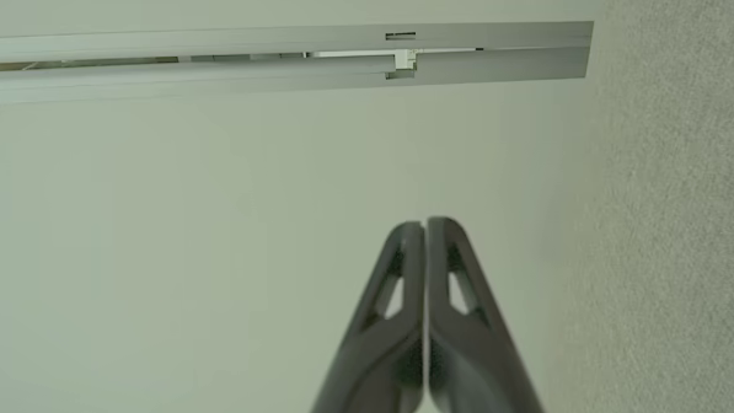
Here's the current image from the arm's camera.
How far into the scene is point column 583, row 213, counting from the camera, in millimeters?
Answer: 399 mm
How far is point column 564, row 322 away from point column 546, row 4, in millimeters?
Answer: 395 mm
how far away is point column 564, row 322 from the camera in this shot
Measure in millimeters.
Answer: 450 mm
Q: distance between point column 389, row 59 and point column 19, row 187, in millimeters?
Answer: 520 mm
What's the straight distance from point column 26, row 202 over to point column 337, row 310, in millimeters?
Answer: 462 mm
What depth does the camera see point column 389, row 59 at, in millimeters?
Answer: 733 mm
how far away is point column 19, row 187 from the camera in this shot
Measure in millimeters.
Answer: 828 mm
